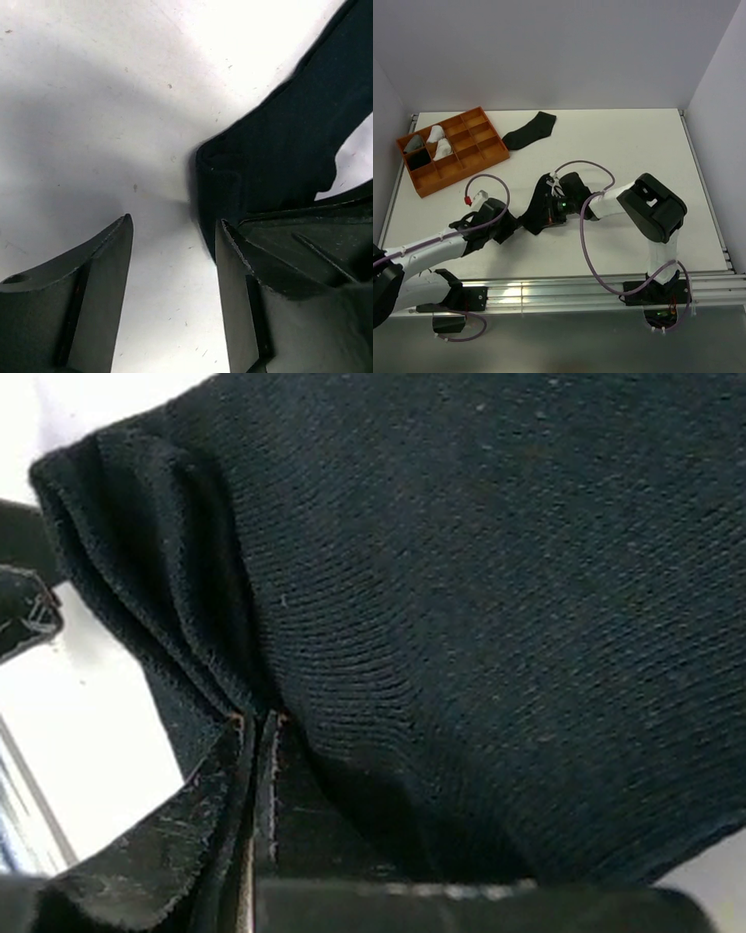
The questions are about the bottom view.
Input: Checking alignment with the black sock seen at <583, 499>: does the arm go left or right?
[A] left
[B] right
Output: B
